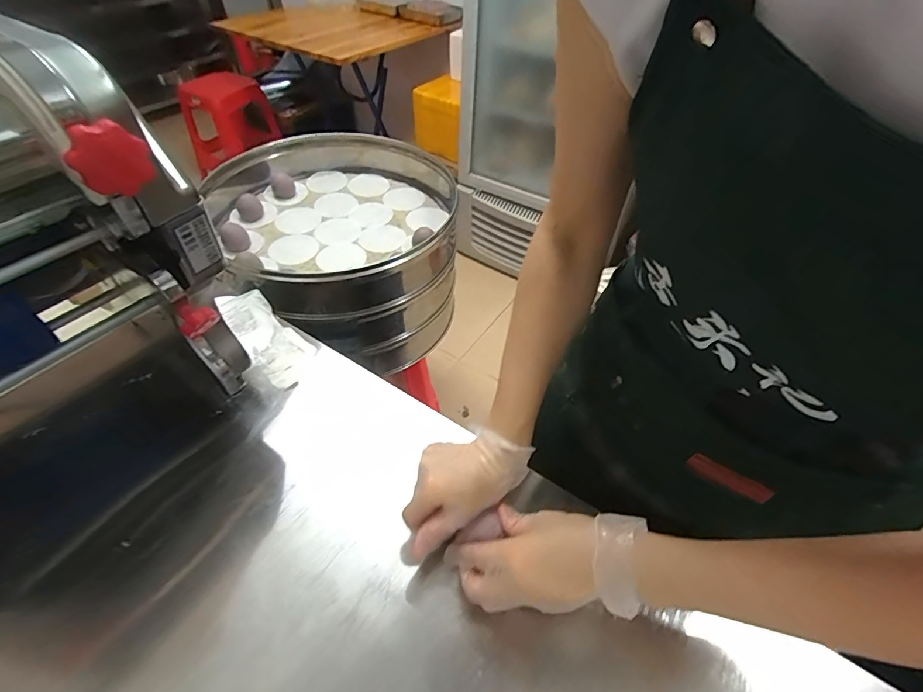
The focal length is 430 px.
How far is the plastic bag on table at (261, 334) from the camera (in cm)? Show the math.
Edge pixels: (219, 298), (303, 377)
True size ≈ 15.5 cm
Size in pixels = sqrt((303 - 219)^2 + (377 - 298)^2) = 115 px
Distance = focal length * true size / size in pixels = 430 * 15.5 / 115 = 58.0 cm
